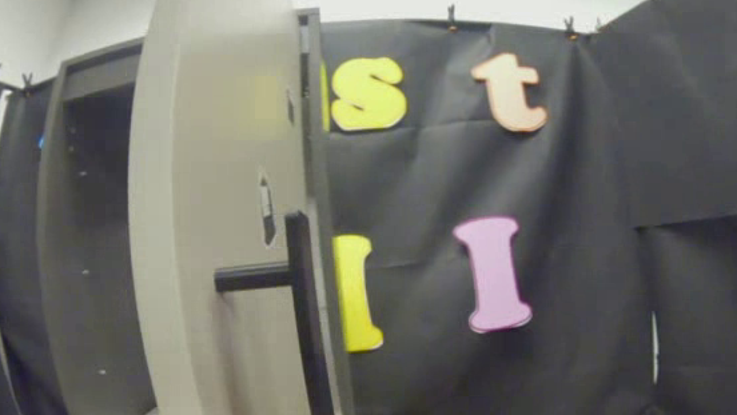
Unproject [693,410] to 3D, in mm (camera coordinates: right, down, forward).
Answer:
(758, 492, 666)

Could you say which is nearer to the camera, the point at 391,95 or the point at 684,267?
the point at 684,267

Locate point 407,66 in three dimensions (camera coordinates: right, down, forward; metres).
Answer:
(0.092, -0.417, 1.042)

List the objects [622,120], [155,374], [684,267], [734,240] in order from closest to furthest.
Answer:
1. [155,374]
2. [734,240]
3. [684,267]
4. [622,120]

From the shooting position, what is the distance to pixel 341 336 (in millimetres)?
441

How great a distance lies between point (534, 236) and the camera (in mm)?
909

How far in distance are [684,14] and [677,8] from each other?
27 millimetres

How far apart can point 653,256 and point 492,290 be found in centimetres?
41.9

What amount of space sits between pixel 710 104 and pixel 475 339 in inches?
31.58

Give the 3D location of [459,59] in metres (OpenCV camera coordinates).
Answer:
(0.225, -0.449, 1.042)

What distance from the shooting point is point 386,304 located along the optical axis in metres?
0.887

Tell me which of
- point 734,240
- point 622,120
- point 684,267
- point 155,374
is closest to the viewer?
point 155,374

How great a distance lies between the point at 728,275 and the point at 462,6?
1.044 metres

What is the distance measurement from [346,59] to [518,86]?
44.0 cm

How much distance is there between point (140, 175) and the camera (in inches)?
5.11

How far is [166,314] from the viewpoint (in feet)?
0.398

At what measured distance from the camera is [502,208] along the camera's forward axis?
3.047ft

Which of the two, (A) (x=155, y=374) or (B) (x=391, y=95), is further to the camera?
(B) (x=391, y=95)

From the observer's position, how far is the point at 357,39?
1073 millimetres

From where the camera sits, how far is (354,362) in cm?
85.8

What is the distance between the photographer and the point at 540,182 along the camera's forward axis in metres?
0.934

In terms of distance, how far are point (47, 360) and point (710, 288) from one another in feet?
5.135

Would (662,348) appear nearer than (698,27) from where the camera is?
No
